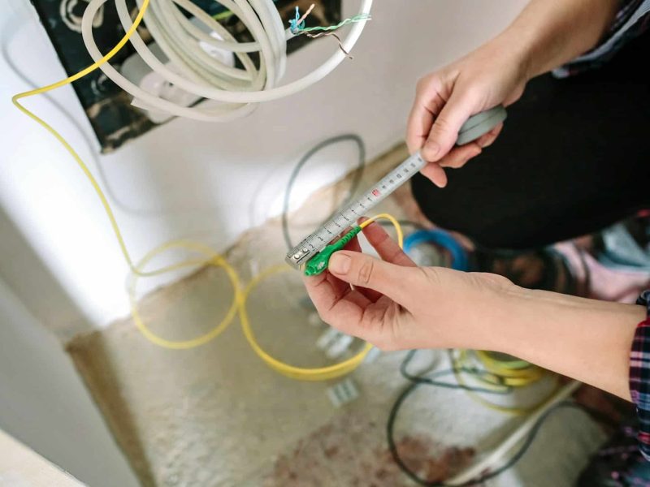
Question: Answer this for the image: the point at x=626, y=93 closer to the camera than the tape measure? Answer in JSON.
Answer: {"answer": false}

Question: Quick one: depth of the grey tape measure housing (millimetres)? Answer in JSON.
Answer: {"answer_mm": 743}

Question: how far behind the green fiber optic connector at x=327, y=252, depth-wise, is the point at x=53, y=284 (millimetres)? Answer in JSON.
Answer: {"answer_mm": 199}

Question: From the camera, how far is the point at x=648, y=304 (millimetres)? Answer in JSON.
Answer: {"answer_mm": 616}

